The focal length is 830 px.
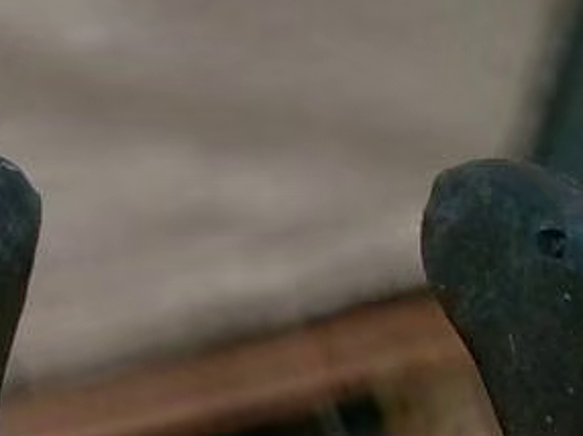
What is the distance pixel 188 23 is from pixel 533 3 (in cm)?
13.5

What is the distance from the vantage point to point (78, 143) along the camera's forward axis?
0.753ft

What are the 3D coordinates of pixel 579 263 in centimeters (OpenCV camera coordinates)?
(2.4, 0.4, 7.6)

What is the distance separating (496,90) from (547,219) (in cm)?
24.2

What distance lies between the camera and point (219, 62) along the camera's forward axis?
9.40 inches

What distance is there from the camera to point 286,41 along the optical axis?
0.811 feet

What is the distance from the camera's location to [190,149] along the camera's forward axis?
0.827 feet

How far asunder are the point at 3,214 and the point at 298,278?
8.99 inches

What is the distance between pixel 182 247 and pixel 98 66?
7.6cm

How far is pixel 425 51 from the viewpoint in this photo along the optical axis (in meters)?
0.28

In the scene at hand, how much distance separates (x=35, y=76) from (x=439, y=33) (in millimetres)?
138

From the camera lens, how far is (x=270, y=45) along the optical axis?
0.24m

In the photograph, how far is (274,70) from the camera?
0.25 metres

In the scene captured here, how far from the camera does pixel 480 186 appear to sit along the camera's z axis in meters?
0.09

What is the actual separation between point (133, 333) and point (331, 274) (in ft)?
0.26

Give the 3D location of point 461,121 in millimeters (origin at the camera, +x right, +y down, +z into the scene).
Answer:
(61, -36, 312)

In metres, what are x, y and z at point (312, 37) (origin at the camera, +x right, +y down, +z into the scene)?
(0.006, -0.055, 0.252)

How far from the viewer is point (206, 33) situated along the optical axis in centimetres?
23.1
